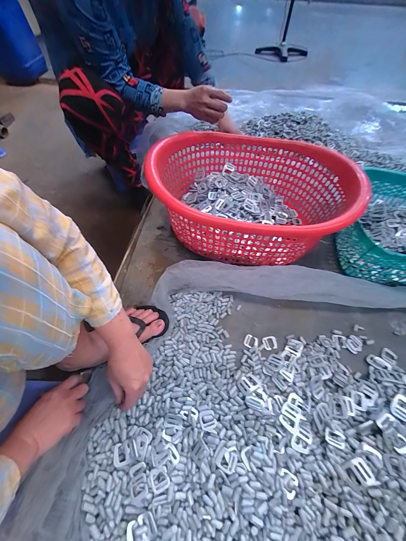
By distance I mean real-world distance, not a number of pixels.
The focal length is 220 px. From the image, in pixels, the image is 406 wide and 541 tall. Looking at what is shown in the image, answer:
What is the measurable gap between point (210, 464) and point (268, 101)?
1635 mm

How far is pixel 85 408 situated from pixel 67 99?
71.7cm

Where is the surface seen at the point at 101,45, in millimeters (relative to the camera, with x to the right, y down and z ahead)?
(-248, -550, 530)

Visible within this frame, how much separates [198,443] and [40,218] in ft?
1.434

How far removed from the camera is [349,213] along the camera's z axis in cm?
44.9

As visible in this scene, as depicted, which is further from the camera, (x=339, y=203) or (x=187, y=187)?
(x=187, y=187)

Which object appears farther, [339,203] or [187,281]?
[339,203]

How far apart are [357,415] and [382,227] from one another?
0.517 m

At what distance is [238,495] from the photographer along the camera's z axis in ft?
1.143

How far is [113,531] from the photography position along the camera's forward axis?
13.39 inches

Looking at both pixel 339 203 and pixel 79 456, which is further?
pixel 339 203

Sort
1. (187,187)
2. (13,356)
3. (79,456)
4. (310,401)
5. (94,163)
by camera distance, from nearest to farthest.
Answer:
(13,356)
(79,456)
(310,401)
(187,187)
(94,163)

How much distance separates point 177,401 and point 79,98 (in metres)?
0.735

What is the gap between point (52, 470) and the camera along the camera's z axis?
36.1 cm

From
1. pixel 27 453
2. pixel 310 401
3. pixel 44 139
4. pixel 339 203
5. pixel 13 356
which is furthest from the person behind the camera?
pixel 44 139

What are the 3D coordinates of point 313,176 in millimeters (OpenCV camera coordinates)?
(335, -284, 657)

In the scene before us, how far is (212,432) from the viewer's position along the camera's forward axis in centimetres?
39.9

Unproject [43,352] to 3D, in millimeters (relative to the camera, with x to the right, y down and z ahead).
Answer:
(-170, 88, 231)

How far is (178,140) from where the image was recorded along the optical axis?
616 millimetres

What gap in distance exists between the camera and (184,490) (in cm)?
36.0

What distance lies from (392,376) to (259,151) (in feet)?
2.228

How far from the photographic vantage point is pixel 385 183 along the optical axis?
0.644 meters

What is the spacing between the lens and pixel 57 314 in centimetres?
24.3
